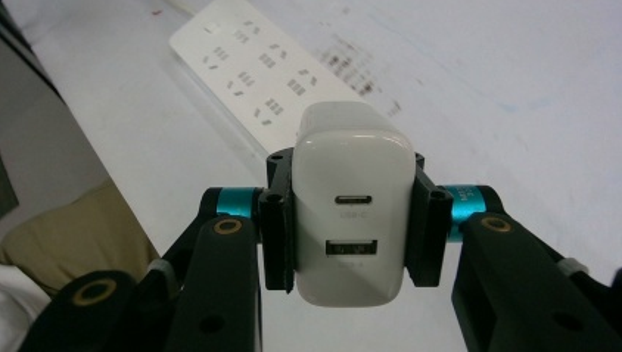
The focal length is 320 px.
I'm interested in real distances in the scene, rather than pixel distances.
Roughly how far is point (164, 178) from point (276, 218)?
0.255 meters

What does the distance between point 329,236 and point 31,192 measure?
5.528ft

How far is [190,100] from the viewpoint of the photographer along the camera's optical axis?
32.5cm

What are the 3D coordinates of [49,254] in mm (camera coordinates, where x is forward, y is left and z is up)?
(467, 387, -116)

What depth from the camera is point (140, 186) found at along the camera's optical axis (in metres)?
0.305

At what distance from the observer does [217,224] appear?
3.02 inches

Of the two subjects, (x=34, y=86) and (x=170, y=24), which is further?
(x=34, y=86)

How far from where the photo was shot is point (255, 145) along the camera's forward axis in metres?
0.294

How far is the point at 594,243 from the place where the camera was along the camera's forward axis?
21.8 centimetres

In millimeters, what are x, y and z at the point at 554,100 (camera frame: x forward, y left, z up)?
(253, -194, 60)

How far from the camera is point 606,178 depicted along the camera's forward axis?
0.229 meters

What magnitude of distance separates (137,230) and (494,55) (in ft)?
1.653

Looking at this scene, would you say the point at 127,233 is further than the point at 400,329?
Yes

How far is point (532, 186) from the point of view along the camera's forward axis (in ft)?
0.777

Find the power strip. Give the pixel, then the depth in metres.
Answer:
(255, 71), 0.286 metres

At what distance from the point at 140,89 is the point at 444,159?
31.5cm

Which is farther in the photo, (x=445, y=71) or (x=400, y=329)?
(x=445, y=71)

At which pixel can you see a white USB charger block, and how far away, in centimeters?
(351, 209), 9.1 centimeters

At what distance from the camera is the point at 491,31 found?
283 mm
